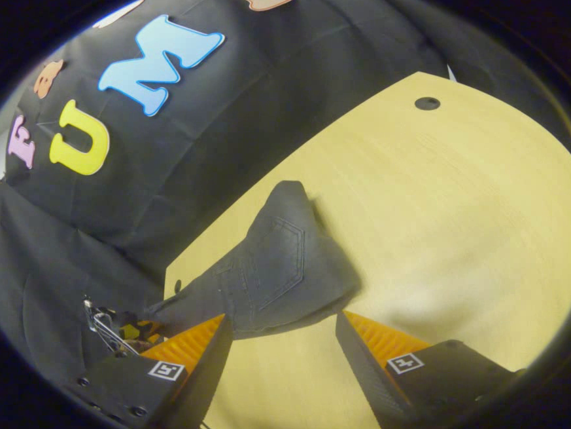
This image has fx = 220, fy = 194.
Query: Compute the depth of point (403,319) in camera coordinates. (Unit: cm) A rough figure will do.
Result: 17 cm
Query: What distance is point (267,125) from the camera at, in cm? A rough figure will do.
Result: 57 cm
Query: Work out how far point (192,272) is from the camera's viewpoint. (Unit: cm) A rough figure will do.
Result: 56 cm
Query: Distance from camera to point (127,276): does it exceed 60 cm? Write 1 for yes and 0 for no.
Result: 1
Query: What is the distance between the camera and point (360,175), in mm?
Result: 329 mm
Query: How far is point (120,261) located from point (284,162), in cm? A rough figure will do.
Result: 122 cm
